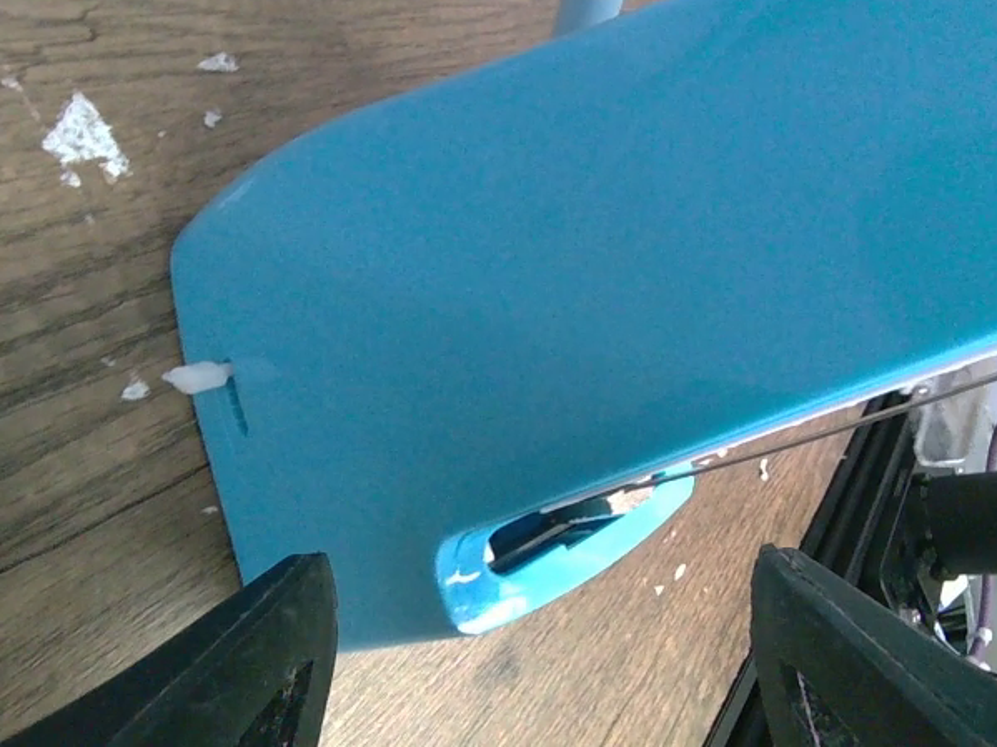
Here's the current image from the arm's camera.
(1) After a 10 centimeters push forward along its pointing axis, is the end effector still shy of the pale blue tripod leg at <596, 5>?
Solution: no
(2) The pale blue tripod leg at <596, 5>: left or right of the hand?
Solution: right
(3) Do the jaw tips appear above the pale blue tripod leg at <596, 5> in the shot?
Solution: no
